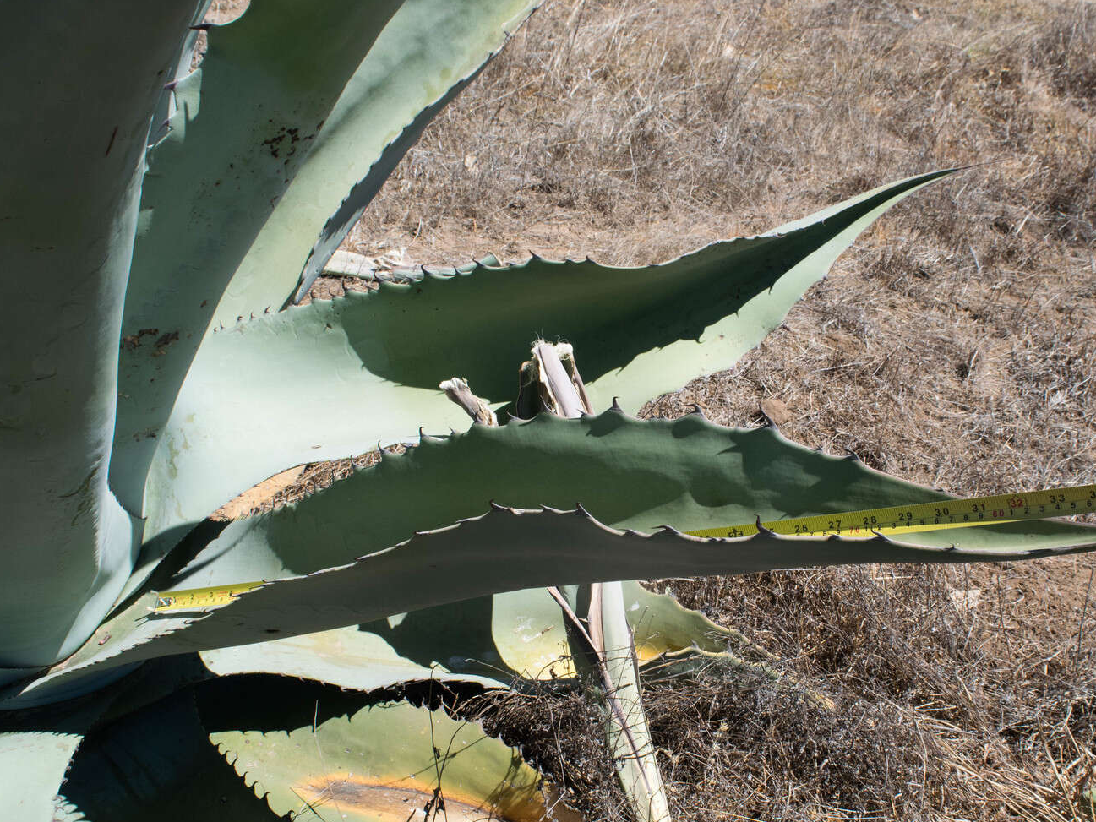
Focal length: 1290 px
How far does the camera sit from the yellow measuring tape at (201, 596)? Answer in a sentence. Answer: By my estimate, the yellow measuring tape at (201, 596) is 88.9 cm from the camera.
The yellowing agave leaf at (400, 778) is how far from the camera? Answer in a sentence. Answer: Relative to the camera, the yellowing agave leaf at (400, 778) sits at a depth of 103.9 cm.
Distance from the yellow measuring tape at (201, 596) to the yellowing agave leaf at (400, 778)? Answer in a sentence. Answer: The segment joining the yellowing agave leaf at (400, 778) and the yellow measuring tape at (201, 596) has a length of 24.5 cm.
